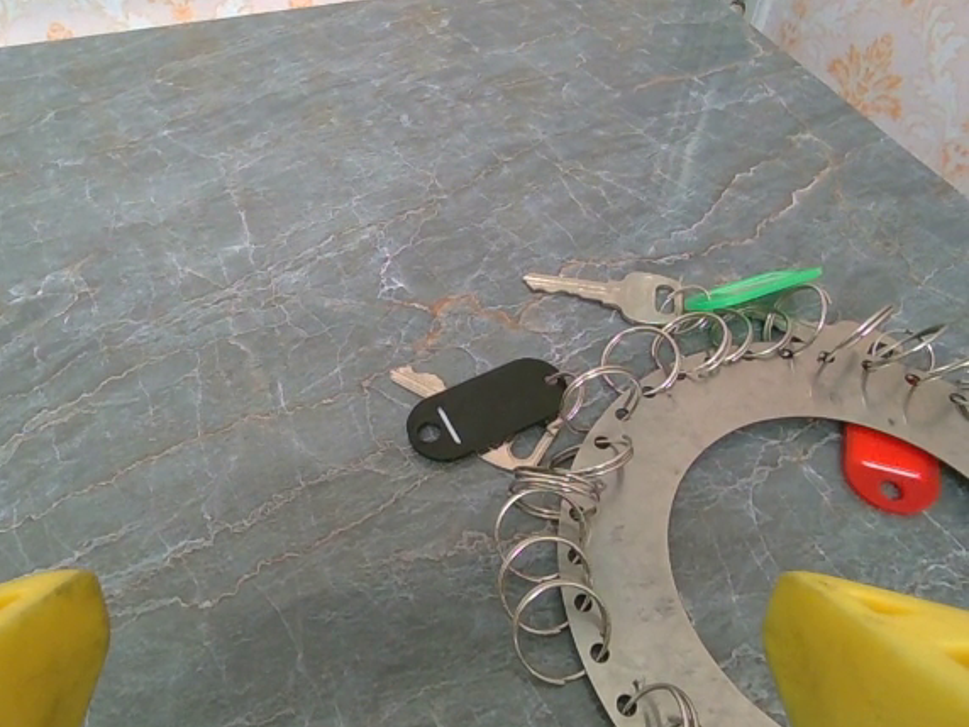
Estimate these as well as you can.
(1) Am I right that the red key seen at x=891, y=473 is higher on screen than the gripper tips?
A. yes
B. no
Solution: A
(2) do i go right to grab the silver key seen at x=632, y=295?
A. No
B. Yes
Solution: B
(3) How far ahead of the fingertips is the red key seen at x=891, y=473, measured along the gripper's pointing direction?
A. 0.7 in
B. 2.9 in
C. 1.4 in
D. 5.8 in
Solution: B
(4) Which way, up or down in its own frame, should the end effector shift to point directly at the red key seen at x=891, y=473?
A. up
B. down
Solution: B
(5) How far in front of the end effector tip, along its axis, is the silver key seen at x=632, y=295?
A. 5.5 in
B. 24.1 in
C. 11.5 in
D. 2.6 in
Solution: A
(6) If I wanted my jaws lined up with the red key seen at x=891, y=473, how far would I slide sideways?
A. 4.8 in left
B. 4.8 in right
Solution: B
